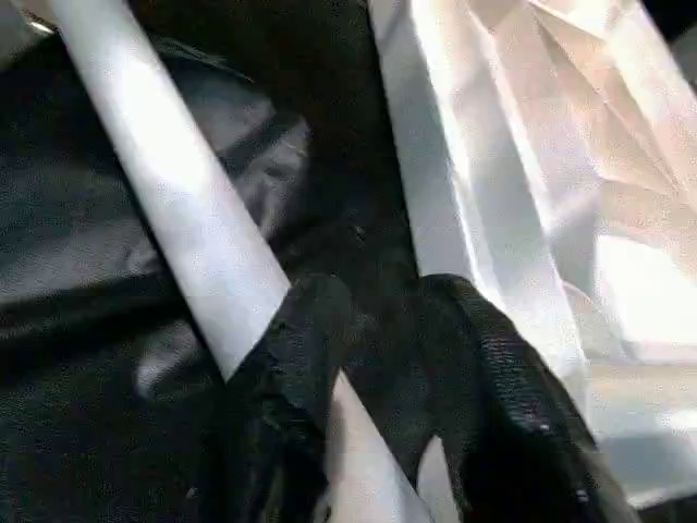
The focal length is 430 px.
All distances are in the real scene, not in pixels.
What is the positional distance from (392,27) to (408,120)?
0.225 ft

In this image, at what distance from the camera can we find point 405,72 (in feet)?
0.786

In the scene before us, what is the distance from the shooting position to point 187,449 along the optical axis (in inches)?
5.08

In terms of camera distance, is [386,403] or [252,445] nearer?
[252,445]

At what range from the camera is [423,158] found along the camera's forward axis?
8.54 inches

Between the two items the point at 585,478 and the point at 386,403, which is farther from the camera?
the point at 386,403

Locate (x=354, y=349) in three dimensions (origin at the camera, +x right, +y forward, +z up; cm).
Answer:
(0.3, 17.2, -3.4)

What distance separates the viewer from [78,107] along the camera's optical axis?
16.0cm

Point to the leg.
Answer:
(185,208)

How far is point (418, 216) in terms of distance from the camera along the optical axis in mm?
212

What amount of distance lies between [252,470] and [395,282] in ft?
0.459

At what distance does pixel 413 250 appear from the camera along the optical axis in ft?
0.692

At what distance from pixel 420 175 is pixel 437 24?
0.370 feet

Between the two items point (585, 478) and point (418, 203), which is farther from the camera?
point (418, 203)

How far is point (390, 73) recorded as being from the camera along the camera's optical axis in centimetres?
25.0

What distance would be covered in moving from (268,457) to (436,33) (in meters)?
0.266

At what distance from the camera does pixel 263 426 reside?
6.7 centimetres

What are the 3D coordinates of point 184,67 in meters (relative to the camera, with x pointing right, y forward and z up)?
(-0.072, 0.191, 0.088)
